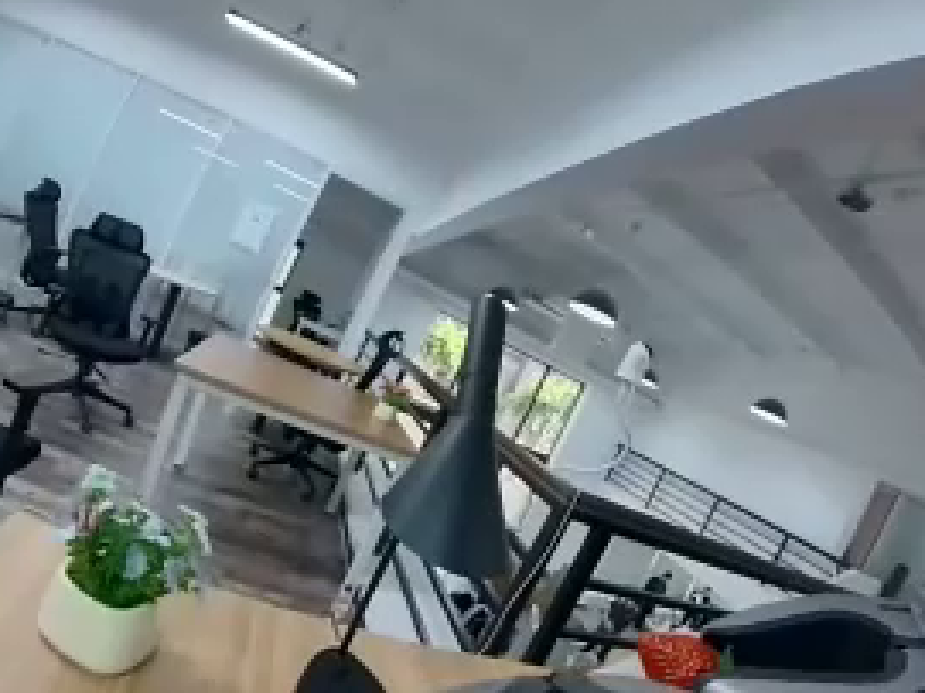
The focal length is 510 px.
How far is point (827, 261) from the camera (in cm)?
373.9
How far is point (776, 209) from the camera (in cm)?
351.1
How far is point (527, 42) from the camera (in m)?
3.276
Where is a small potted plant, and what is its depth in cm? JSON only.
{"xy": [131, 561], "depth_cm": 41.6}
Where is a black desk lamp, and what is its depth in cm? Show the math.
Position in the image: (442, 506)
Opposite edges: (379, 506), (506, 564)
Size in pixels = sqrt((506 - 379)^2 + (564 - 506)^2) = 140 px
Actual size ≈ 13.2 cm
Distance from the camera = focal length * actual size / size in pixels = 510 * 13.2 / 140 = 48.1 cm
